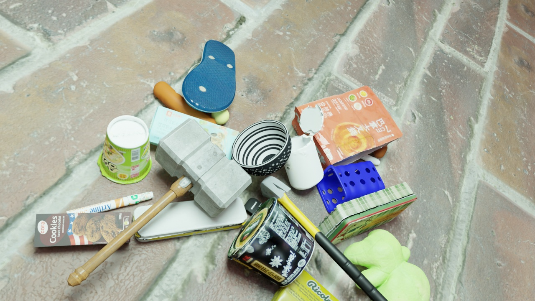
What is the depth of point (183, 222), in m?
0.70
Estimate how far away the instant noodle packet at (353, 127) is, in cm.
91.0
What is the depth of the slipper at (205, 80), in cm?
90.2
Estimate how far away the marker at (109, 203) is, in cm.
68.8
